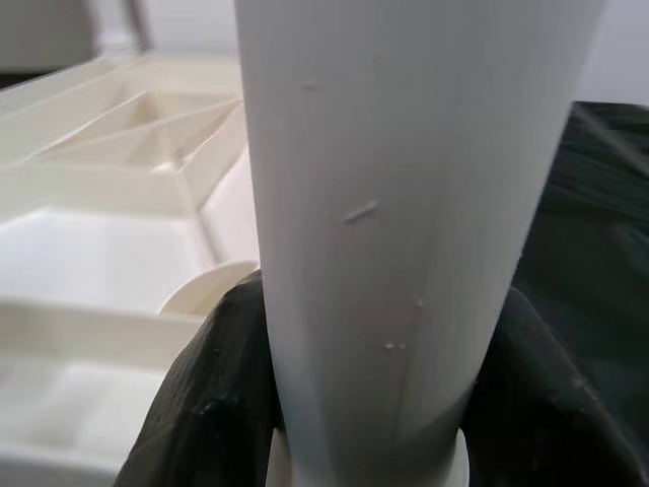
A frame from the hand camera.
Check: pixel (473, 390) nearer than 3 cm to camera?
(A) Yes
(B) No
(B) No
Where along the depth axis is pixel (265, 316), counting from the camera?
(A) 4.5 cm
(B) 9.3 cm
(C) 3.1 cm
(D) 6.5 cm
(D) 6.5 cm
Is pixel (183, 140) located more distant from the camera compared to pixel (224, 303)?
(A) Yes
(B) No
(A) Yes
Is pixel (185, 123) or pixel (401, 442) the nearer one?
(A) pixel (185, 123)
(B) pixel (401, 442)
(B) pixel (401, 442)
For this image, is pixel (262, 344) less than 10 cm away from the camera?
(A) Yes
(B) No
(A) Yes
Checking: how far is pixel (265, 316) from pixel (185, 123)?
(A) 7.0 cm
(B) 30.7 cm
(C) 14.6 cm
(B) 30.7 cm
